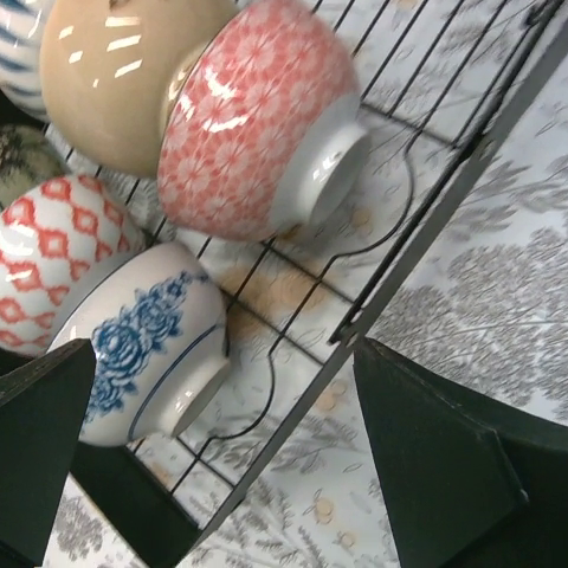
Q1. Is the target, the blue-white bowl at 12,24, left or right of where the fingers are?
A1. Looks like left.

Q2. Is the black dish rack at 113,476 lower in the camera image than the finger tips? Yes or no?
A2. Yes.

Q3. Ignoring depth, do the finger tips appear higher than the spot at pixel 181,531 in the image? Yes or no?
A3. Yes.

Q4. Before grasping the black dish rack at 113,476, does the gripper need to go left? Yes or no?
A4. yes

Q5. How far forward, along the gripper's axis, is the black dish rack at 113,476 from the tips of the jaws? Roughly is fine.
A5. The black dish rack at 113,476 is 1 cm ahead.

